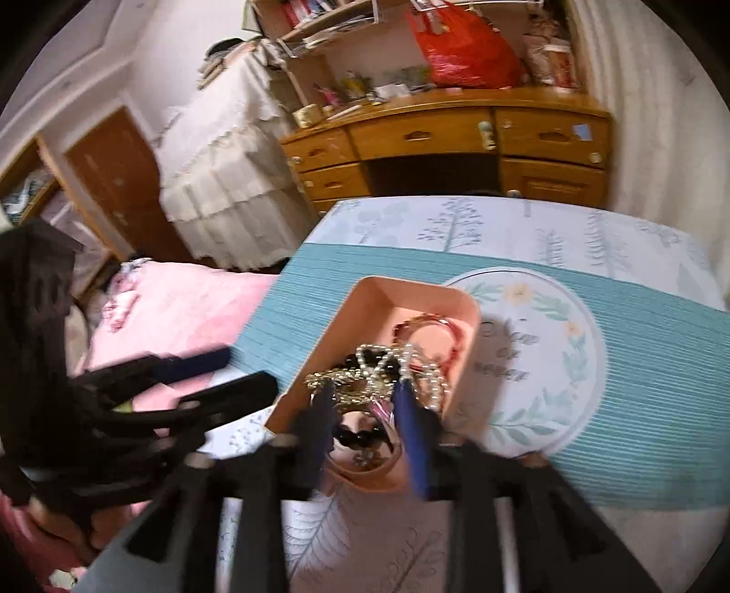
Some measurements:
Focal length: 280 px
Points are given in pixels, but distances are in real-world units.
* **point-to-point distance the point at (x=233, y=335)–the point at (x=269, y=216):** 34.0 inches
* **the point at (x=595, y=299) vs the point at (x=233, y=335) nearer:** the point at (x=595, y=299)
* **depth to the point at (x=342, y=202):** 19.7 inches
* **the point at (x=604, y=344) depth:** 7.4 inches
* **d(the point at (x=595, y=299), the point at (x=604, y=344)):** 2.1 inches
